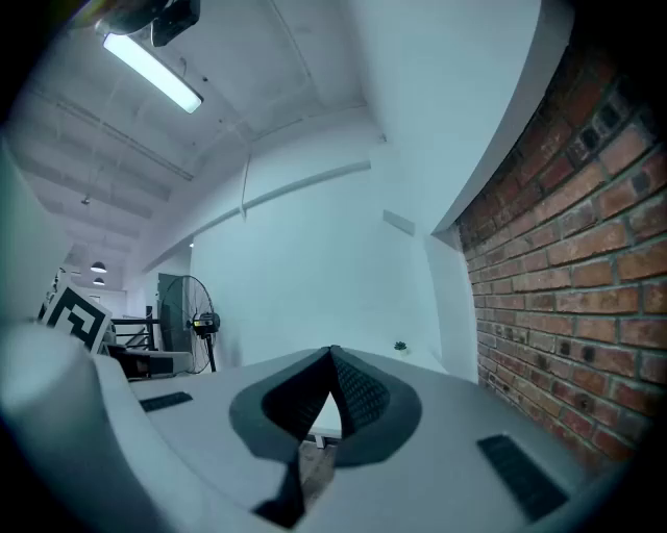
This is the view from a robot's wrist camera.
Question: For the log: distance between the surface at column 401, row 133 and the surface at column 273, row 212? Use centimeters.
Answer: 111.6

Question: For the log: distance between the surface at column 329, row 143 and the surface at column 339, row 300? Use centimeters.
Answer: 134.1

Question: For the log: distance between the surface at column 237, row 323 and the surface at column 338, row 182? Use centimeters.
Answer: 143.0

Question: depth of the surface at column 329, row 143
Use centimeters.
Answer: 118.4

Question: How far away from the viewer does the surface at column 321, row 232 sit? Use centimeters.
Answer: 110.6

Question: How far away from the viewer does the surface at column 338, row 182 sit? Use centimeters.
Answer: 114.8

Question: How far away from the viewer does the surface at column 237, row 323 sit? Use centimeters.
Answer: 118.7

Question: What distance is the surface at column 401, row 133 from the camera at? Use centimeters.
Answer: 71.2

